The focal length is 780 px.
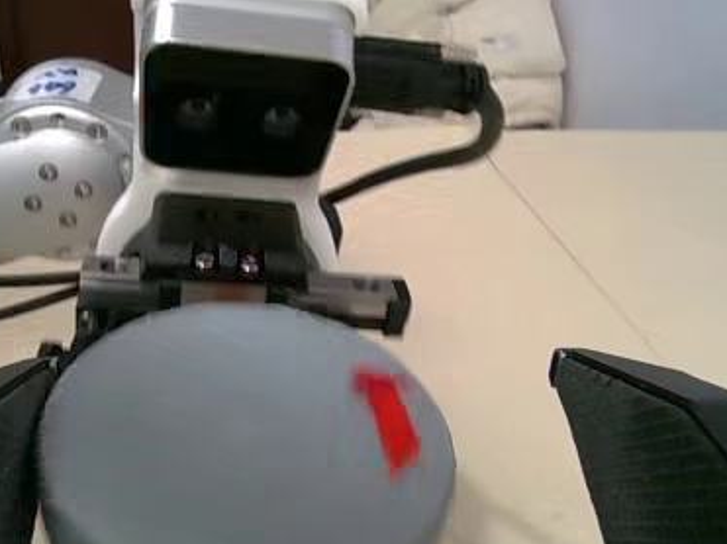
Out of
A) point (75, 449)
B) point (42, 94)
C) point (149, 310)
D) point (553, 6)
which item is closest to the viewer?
point (75, 449)

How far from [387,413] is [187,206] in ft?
0.339

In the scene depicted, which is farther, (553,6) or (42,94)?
(553,6)

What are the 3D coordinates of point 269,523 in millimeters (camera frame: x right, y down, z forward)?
(-10, 25, 76)

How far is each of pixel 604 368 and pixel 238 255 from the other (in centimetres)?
9.3

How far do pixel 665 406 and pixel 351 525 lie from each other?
0.034m

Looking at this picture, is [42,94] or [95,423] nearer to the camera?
[95,423]

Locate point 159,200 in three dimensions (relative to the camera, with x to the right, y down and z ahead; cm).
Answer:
(-4.8, -1.7, 17.8)

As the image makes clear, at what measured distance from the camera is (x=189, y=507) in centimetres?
7.6

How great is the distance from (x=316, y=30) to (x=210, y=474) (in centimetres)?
9.8

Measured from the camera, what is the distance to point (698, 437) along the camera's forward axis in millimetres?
77

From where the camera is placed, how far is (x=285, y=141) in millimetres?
171

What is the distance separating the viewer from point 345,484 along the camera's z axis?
81 millimetres

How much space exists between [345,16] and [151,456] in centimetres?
10.5

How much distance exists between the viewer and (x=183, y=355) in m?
0.093

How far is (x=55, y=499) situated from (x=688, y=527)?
0.206 ft

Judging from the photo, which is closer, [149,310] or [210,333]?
[210,333]

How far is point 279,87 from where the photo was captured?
6.06 inches

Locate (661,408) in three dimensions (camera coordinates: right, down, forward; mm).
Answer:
(30, 14, 84)

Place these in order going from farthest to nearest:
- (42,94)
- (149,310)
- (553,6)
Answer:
1. (553,6)
2. (42,94)
3. (149,310)

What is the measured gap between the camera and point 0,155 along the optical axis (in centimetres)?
22.7

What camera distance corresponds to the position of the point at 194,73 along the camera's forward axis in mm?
148

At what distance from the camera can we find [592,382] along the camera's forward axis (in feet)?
0.321
